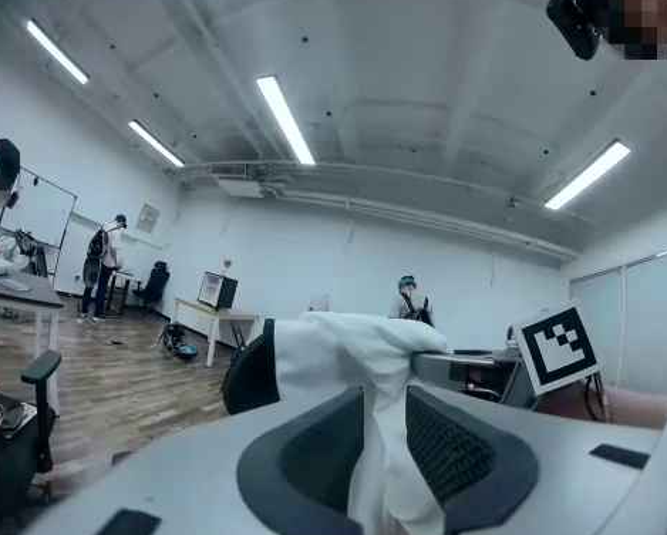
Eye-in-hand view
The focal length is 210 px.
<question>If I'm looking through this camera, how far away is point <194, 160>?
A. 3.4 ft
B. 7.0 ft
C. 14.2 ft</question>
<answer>C</answer>
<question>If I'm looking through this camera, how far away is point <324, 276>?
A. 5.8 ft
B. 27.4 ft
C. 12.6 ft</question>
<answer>C</answer>
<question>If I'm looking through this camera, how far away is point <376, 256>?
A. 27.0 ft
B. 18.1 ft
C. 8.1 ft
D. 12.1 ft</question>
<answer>D</answer>
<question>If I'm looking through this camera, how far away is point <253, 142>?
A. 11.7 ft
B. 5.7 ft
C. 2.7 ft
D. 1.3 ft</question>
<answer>A</answer>
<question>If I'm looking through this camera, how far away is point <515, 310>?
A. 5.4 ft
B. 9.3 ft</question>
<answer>B</answer>
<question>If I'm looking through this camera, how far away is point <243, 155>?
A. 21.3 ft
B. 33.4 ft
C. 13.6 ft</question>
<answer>C</answer>
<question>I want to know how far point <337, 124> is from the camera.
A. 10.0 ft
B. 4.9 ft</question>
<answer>A</answer>
